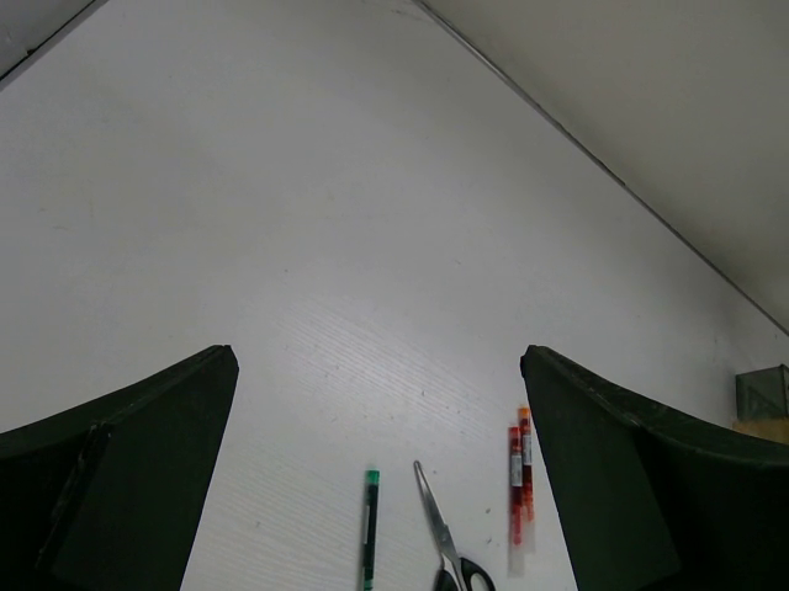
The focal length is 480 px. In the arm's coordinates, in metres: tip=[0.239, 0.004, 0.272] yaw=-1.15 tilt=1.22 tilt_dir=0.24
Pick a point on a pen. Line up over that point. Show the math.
Pen: at (371, 498)
Where the gripper would land: (237, 409)
Offset right in the picture ≈ 0.115 m
Offset up in the picture ≈ -0.070 m
Picture right, in the arm's axes = (cos(yaw), sin(yaw)) = (cos(-1.15), sin(-1.15)) = (0.408, -0.913)
Picture up, in the arm's axes = (-sin(yaw), cos(yaw)) = (0.913, 0.408)
Move = offset right × picture right + offset up × picture up = 0.115 × (0.408, -0.913) + (-0.070) × (0.913, 0.408) = (-0.017, -0.134) m
Goal = tip + move = (0.239, 0.004) + (-0.017, -0.134) = (0.222, -0.130) m
Distance to move = √((-0.017)² + (-0.134)²) = 0.135 m
Lined up before the move (within 0.02 m)? 0.135 ≥ 0.02, so no
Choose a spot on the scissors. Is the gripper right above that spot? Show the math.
Scissors: at (456, 573)
Where the gripper would land: (237, 409)
Offset right in the picture ≈ 0.199 m
Offset up in the picture ≈ -0.137 m
Picture right, in the arm's axes = (cos(yaw), sin(yaw)) = (cos(-1.15), sin(-1.15)) = (0.408, -0.913)
Picture up, in the arm's axes = (-sin(yaw), cos(yaw)) = (0.913, 0.408)
Move = offset right × picture right + offset up × picture up = 0.199 × (0.408, -0.913) + (-0.137) × (0.913, 0.408) = (-0.044, -0.238) m
Goal = tip + move = (0.239, 0.004) + (-0.044, -0.238) = (0.195, -0.234) m
Distance to move = √((-0.044)² + (-0.238)²) = 0.242 m
Lined up (within 0.02 m)? 0.242 ≥ 0.02, so no
